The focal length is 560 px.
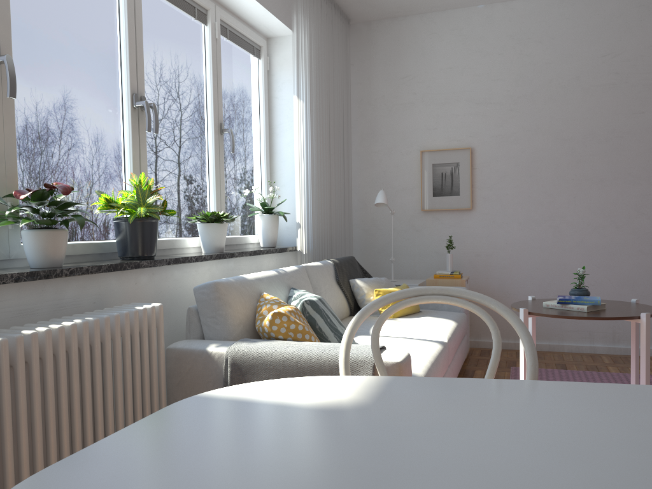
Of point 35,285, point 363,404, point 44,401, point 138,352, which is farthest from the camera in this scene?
point 138,352

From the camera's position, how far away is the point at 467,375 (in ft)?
13.1

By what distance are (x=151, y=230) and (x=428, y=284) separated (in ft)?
8.38

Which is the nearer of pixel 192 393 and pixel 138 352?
pixel 138 352

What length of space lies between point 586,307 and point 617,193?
2.50m

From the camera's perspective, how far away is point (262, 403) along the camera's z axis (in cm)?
91

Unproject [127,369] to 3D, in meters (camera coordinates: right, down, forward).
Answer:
(-0.69, 0.40, 1.97)

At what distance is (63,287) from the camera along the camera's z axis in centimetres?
198

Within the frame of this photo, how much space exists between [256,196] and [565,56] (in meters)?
2.76

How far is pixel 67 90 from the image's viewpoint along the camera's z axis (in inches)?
92.0

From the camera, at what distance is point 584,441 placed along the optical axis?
722 mm

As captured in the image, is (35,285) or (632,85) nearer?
(35,285)

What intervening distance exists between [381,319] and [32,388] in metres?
1.05

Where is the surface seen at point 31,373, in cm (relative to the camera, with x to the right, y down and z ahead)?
(-83, 34, 159)

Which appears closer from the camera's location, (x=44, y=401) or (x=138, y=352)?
(x=44, y=401)

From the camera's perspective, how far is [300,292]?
2.82 metres

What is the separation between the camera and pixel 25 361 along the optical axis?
1600mm

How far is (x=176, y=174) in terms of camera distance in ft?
10.1

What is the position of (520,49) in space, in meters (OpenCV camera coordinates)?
(1.61, -1.69, 4.66)

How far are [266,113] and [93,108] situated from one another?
1.73 m

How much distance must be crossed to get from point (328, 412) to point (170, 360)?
1.54 metres

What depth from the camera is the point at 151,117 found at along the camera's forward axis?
2864mm

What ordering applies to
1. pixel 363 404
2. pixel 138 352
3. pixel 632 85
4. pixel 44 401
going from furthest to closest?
pixel 632 85 > pixel 138 352 > pixel 44 401 > pixel 363 404
